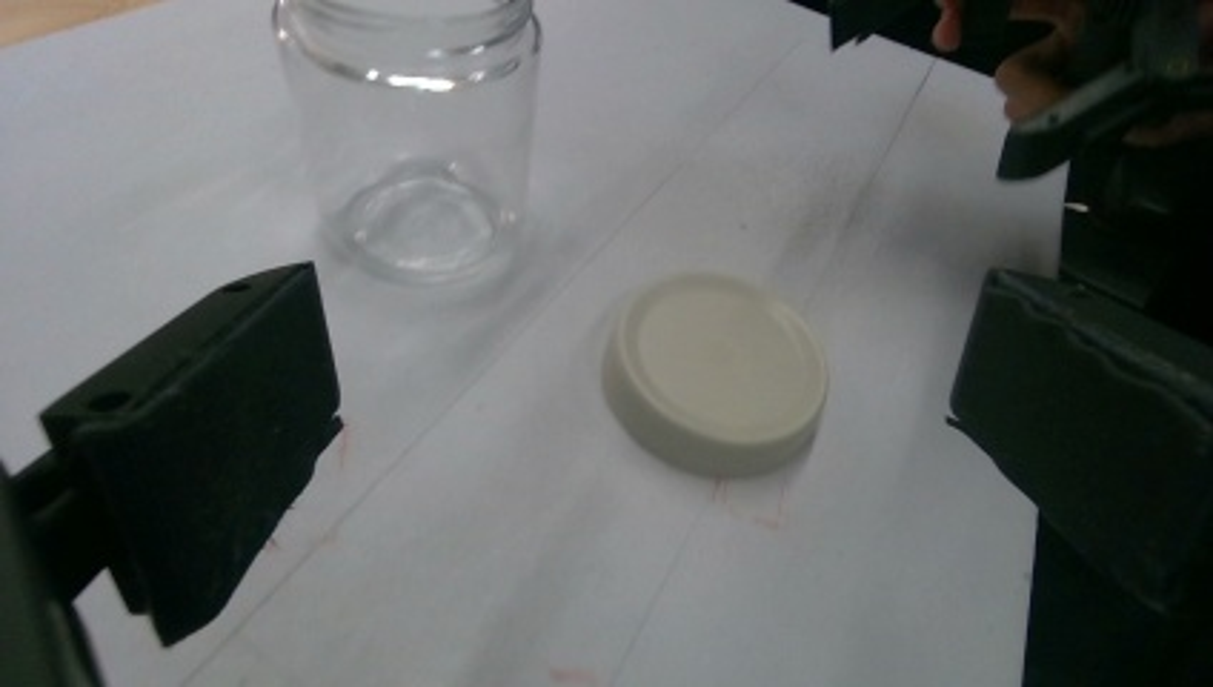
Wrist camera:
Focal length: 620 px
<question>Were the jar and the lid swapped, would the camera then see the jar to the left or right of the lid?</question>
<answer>right</answer>
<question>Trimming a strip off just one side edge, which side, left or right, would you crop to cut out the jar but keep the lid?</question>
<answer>left</answer>
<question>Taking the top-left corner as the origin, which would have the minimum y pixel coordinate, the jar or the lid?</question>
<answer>the jar</answer>
